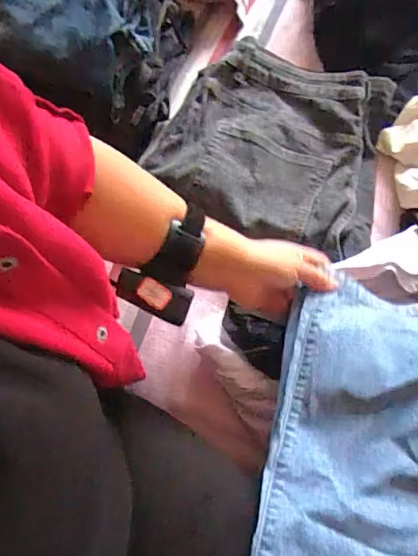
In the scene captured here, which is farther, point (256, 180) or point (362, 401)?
point (256, 180)

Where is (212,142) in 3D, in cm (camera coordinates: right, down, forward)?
(0.5, -17.3, 62.8)

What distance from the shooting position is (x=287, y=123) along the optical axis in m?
0.66

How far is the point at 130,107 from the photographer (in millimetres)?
572

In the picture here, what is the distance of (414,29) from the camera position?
2.269 feet

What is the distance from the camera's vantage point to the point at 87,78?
54.1 cm

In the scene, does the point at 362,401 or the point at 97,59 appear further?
the point at 97,59

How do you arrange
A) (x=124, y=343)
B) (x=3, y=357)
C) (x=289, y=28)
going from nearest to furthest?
(x=3, y=357) < (x=124, y=343) < (x=289, y=28)

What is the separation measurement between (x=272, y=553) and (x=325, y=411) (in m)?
0.13

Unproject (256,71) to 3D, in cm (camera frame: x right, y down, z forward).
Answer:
(6.6, -28.6, 68.1)

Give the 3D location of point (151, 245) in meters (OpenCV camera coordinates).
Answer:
(-0.050, -0.028, 0.422)

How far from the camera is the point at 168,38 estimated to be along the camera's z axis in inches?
26.88

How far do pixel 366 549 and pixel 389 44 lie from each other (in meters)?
0.65

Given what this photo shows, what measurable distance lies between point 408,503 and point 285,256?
0.24 meters

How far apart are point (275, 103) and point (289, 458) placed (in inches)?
18.86

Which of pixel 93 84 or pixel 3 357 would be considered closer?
pixel 3 357

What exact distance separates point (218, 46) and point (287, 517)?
0.61m

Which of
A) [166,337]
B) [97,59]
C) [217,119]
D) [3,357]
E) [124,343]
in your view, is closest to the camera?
[3,357]

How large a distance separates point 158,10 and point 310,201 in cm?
28.9

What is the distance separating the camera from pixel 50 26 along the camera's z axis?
52.7cm

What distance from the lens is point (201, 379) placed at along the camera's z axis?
0.56 meters

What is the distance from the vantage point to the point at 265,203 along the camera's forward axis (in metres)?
0.61

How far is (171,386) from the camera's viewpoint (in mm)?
571
